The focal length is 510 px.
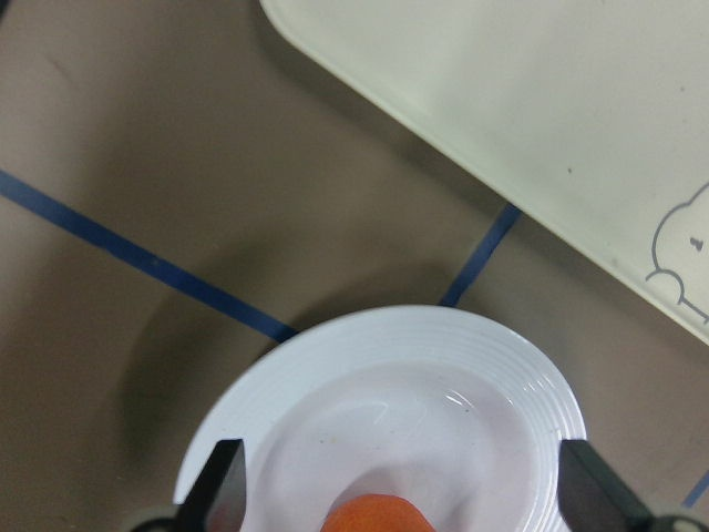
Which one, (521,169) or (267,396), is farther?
(521,169)

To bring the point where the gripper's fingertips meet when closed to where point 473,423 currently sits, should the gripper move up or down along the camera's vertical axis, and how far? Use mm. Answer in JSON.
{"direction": "down", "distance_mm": 30}

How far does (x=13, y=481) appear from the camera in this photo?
257 mm

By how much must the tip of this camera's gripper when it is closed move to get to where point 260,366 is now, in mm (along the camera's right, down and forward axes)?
(-55, -14, 67)

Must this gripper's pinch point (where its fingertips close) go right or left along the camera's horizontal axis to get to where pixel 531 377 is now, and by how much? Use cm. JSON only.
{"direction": "right", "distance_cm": 7.7}

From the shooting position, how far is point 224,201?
240mm

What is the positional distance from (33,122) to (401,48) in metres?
0.162

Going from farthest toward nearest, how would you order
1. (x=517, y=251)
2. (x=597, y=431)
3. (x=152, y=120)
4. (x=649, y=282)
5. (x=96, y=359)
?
(x=597, y=431) → (x=649, y=282) → (x=517, y=251) → (x=96, y=359) → (x=152, y=120)

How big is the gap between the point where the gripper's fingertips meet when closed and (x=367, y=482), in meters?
0.145

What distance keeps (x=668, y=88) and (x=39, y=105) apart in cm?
30.1

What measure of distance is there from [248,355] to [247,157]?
0.099 meters

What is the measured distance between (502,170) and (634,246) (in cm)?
9.5

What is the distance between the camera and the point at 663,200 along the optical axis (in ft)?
0.933

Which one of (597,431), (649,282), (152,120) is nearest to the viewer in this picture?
(152,120)

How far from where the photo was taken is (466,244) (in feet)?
0.886

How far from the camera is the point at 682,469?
346mm

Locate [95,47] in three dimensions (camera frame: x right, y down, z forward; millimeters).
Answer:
(-109, -92, 213)

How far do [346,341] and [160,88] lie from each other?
13.8 cm

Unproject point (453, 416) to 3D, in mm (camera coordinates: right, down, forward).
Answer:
(53, 82, 286)

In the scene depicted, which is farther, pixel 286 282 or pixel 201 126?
pixel 286 282

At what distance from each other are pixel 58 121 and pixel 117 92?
0.091 ft

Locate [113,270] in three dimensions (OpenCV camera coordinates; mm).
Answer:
(-114, 1, 239)

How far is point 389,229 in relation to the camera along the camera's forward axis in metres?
0.259

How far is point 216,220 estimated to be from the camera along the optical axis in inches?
9.52

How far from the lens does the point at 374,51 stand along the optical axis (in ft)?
0.761

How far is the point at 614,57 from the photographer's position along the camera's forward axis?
25.6cm

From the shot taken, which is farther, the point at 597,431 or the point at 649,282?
the point at 597,431
